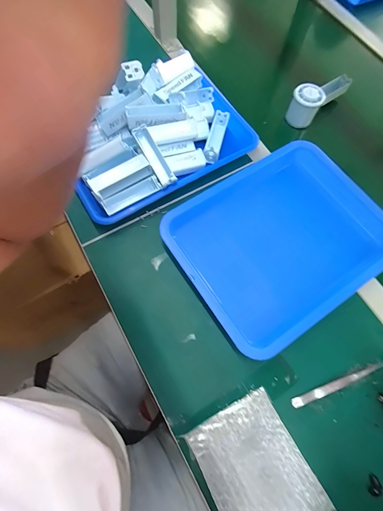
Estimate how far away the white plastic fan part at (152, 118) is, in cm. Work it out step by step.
Edge pixels: (126, 119), (184, 108)
Real size ~ 10.0 cm
Size in pixels = sqrt((184 - 126)**2 + (119 - 108)**2) = 59 px
Focal length ~ 270 px
Distance = focal length * real size / size in pixels = 270 * 10.0 / 59 = 45.8 cm
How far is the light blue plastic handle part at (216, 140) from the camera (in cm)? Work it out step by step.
Edge pixels: (222, 111), (208, 163)
Real size ~ 9.8 cm
Size in pixels = sqrt((222 - 208)**2 + (163 - 111)**2) = 54 px
Distance = focal length * real size / size in pixels = 270 * 9.8 / 54 = 49.0 cm
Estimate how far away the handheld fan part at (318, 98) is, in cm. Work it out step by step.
Edge pixels: (290, 125), (346, 74)
Real size ~ 15.4 cm
Size in pixels = sqrt((346 - 290)**2 + (125 - 74)**2) = 76 px
Distance = focal length * real size / size in pixels = 270 * 15.4 / 76 = 54.7 cm
